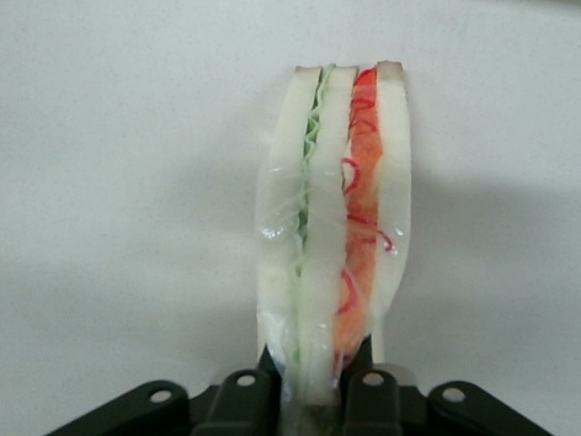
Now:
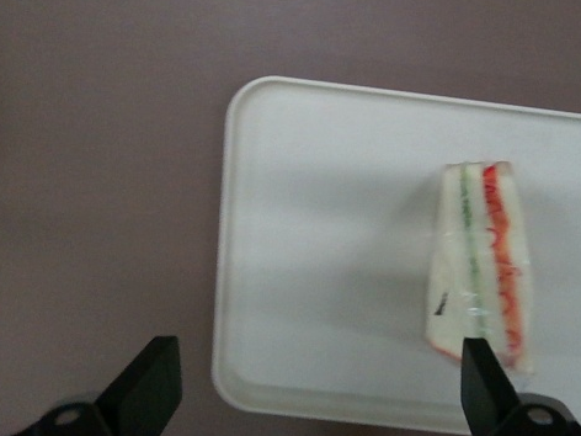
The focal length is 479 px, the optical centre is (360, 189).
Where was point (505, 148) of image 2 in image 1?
[392, 40]
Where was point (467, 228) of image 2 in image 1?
[307, 158]
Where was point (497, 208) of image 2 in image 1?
[367, 130]
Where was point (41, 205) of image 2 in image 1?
out of view
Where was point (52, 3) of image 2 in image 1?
out of view
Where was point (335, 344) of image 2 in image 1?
[120, 369]
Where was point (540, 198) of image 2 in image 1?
[453, 129]
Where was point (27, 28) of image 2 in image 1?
out of view
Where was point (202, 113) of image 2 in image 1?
out of view
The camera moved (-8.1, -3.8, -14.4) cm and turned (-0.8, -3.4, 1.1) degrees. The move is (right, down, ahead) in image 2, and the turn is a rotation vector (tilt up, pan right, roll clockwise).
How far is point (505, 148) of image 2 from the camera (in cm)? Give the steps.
Match in image 1: (392, 40)
Lens distortion: small
Without the rotation = (392, 40) rotated by (0.8, 3.4, -1.1) degrees = (418, 31)
Shift in y = 31 - 148 = -117 px
Pixels from centre = 31 - 189 = -158 px
Depth = (focal length · move down - pixels from centre · move ahead) / shift = (479 · (-3.8) - (-158) · (-14.4)) / (-117) = (-1820.2 - 2275.2) / (-117) = -4095.4 / (-117) = 35.0 cm
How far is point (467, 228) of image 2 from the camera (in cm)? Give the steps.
Match in image 1: (307, 158)
Lens distortion: small
Without the rotation = (307, 158) rotated by (0.8, 3.4, -1.1) degrees = (335, 152)
Shift in x = 335 - 467 = -132 px
Pixels from centre = 335 - 360 = -25 px
Depth = (focal length · move right - pixels from centre · move ahead) / shift = (479 · (-8.1) - (-25) · (-14.4)) / (-132) = (-3879.9 - 360) / (-132) = -4239.9 / (-132) = 32.1 cm
